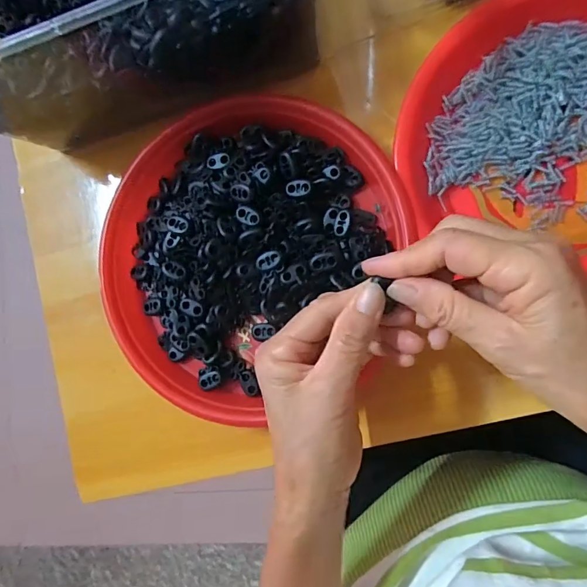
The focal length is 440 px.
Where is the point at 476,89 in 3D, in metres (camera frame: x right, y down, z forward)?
(0.130, -0.145, 0.311)

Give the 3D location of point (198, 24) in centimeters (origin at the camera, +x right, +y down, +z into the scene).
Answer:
(-6.2, -17.5, 28.3)

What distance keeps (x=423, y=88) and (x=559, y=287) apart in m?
0.180

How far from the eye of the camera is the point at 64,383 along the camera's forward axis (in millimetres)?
389

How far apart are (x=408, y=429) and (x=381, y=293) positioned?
0.140 meters

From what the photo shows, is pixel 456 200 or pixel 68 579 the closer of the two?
pixel 456 200

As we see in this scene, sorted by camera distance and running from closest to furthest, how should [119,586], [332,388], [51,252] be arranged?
[332,388], [51,252], [119,586]

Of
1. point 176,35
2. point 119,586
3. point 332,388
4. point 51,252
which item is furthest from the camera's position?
point 119,586

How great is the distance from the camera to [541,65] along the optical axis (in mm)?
297

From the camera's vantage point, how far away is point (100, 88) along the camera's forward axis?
314mm

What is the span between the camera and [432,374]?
0.318 m

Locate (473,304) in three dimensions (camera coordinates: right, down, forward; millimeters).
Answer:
(86, 5, 209)

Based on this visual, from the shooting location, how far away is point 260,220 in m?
0.317

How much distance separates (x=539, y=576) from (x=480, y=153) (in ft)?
0.870

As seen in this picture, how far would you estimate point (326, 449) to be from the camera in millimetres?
226

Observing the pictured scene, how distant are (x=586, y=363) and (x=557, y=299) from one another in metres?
0.029

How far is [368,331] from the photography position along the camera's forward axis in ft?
0.744

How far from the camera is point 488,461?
1.227 ft

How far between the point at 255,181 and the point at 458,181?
146mm

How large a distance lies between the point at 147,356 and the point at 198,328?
0.050 meters

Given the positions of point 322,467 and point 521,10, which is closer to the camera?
point 322,467

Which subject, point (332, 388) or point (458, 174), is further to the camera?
point (458, 174)

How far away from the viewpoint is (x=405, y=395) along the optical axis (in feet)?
1.059
